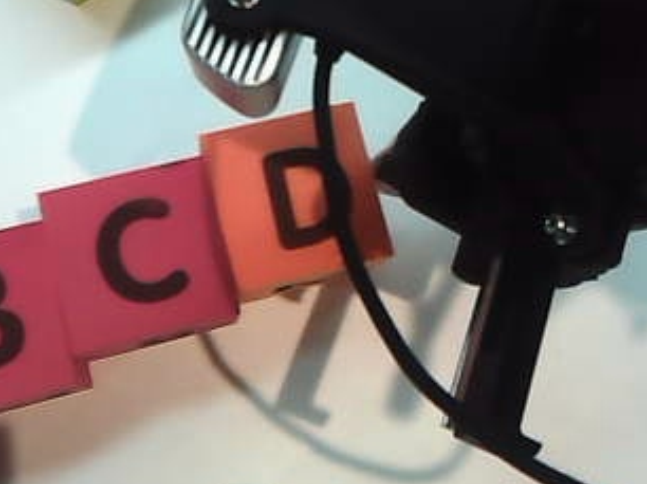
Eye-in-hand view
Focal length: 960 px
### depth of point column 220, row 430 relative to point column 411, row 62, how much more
By about 0.129 m.

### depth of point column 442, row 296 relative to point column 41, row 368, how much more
By about 0.073 m.

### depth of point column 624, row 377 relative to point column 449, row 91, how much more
By about 0.148 m.

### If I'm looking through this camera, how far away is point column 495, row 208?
It's 0.220 m away.

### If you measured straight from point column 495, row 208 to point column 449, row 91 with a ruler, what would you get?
Best guess: 0.031 m.

